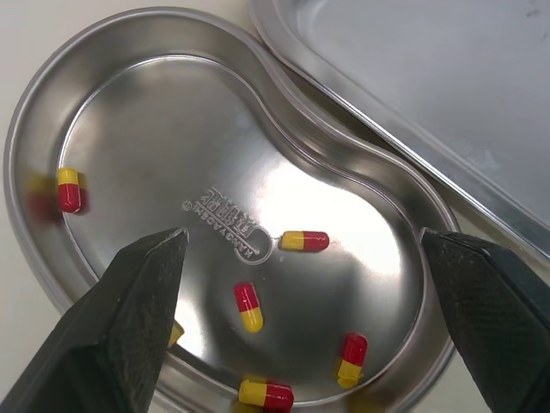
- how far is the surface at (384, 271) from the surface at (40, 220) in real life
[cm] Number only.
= 13.1
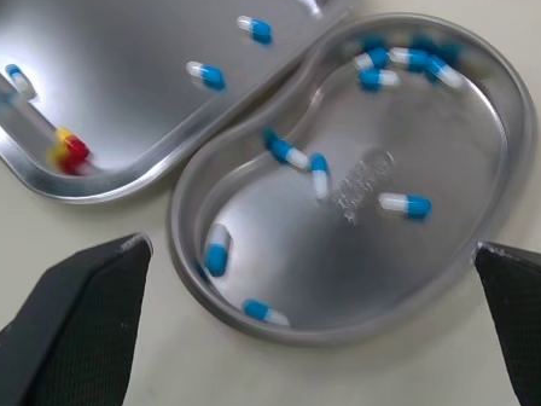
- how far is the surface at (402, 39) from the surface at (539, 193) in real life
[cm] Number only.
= 10.3
